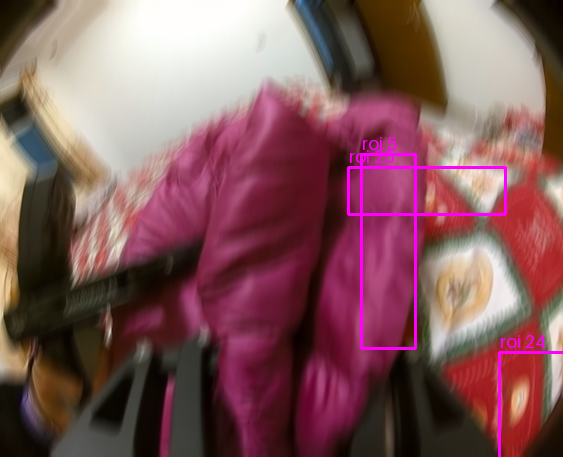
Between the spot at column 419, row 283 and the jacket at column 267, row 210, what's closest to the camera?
The jacket at column 267, row 210.
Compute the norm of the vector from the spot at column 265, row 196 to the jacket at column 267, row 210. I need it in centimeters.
About 0.5 cm.
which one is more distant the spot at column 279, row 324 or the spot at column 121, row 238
The spot at column 121, row 238.
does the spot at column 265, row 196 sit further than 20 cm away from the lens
No.
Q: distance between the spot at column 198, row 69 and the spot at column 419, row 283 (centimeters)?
About 231.0 cm.
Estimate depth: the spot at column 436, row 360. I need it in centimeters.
About 7.1 cm.
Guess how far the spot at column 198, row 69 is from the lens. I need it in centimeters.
About 147.3 cm.
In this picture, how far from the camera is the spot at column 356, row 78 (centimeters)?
About 275.2 cm.
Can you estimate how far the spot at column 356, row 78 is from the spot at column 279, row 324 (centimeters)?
About 414.1 cm.
